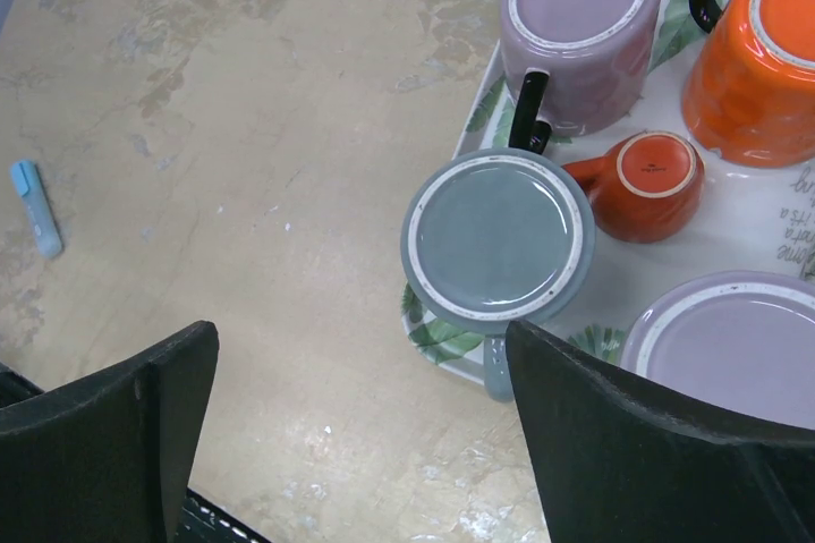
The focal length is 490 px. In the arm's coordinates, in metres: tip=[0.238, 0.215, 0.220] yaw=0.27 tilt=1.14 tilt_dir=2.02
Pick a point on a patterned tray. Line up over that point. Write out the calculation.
Patterned tray: at (752, 231)
Spot straight below the gripper: (471, 359)
Offset right in the image ≈ 0.170 m
Offset up in the image ≈ 0.071 m
Image right, in the arm's axes = (cos(yaw), sin(yaw)) = (cos(0.27), sin(0.27)) = (0.964, 0.267)
Image up, in the arm's axes = (-sin(yaw), cos(yaw)) = (-0.267, 0.964)
Move = offset right * image right + offset up * image up = 0.170 * (0.964, 0.267) + 0.071 * (-0.267, 0.964) = (0.145, 0.114) m
Target = tip + move = (0.238, 0.215) + (0.145, 0.114) = (0.383, 0.329) m
Length of the move = sqrt(0.145^2 + 0.114^2) = 0.184 m
Lined up to begin with (within 0.02 m)? 0.184 >= 0.02, so no
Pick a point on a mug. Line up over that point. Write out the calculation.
Mug: at (575, 42)
Spot straight below the gripper: (471, 359)
Offset right in the image ≈ 0.078 m
Offset up in the image ≈ 0.160 m
Image right, in the arm's axes = (cos(yaw), sin(yaw)) = (cos(0.27), sin(0.27)) = (0.964, 0.267)
Image up, in the arm's axes = (-sin(yaw), cos(yaw)) = (-0.267, 0.964)
Move = offset right * image right + offset up * image up = 0.078 * (0.964, 0.267) + 0.160 * (-0.267, 0.964) = (0.032, 0.175) m
Target = tip + move = (0.238, 0.215) + (0.032, 0.175) = (0.270, 0.390) m
Length of the move = sqrt(0.032^2 + 0.175^2) = 0.178 m
Lined up to begin with (within 0.02 m)? 0.178 >= 0.02, so no
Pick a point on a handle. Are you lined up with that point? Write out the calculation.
Handle: at (528, 127)
Spot straight below the gripper: (471, 359)
Offset right in the image ≈ 0.050 m
Offset up in the image ≈ 0.132 m
Image right, in the arm's axes = (cos(yaw), sin(yaw)) = (cos(0.27), sin(0.27)) = (0.964, 0.267)
Image up, in the arm's axes = (-sin(yaw), cos(yaw)) = (-0.267, 0.964)
Move = offset right * image right + offset up * image up = 0.050 * (0.964, 0.267) + 0.132 * (-0.267, 0.964) = (0.013, 0.141) m
Target = tip + move = (0.238, 0.215) + (0.013, 0.141) = (0.251, 0.356) m
Length of the move = sqrt(0.013^2 + 0.141^2) = 0.142 m
Lined up (within 0.02 m)? 0.142 >= 0.02, so no
